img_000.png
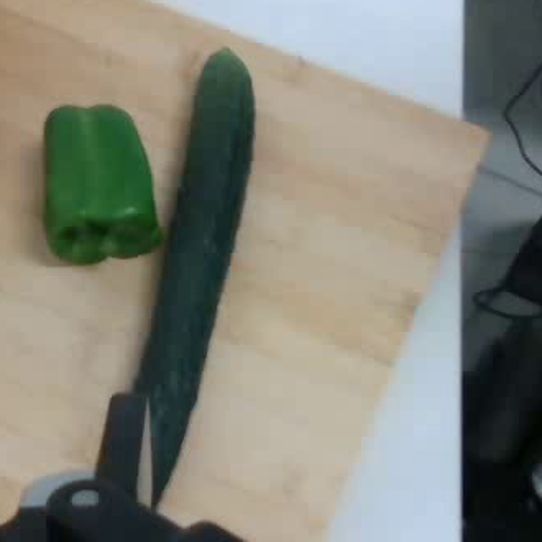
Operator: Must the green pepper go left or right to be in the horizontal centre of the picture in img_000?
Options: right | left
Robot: right
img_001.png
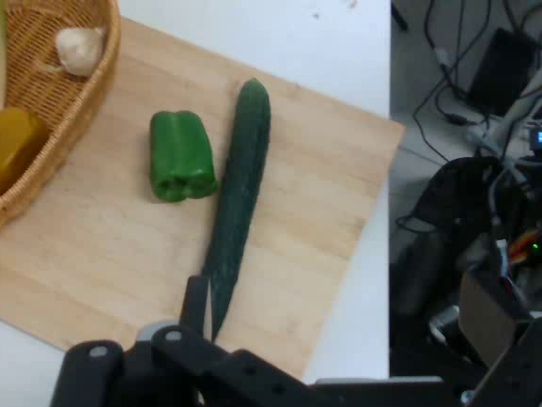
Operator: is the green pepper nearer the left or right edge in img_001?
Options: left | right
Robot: left
